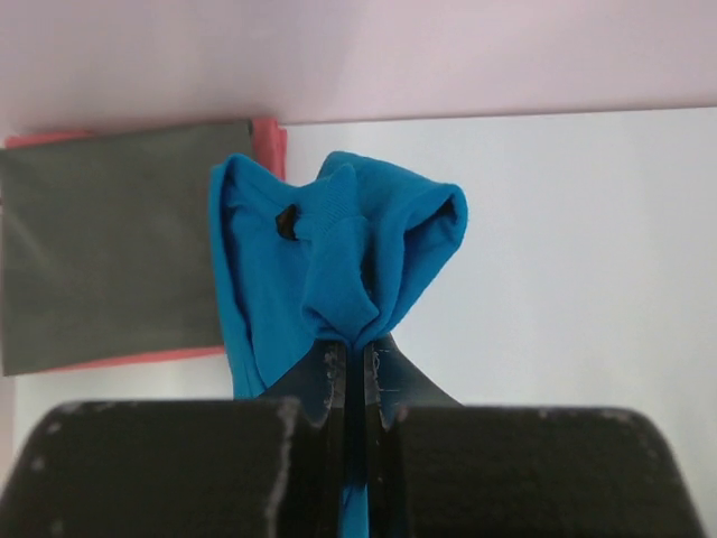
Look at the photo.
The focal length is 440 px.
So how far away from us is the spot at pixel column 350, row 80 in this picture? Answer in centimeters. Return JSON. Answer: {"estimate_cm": 36.0}
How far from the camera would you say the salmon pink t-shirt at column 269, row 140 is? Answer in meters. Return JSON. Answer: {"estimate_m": 0.397}
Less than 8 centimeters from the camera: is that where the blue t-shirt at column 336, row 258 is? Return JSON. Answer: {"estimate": false}
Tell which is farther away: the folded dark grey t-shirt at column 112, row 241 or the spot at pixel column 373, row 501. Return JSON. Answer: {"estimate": "folded dark grey t-shirt at column 112, row 241"}
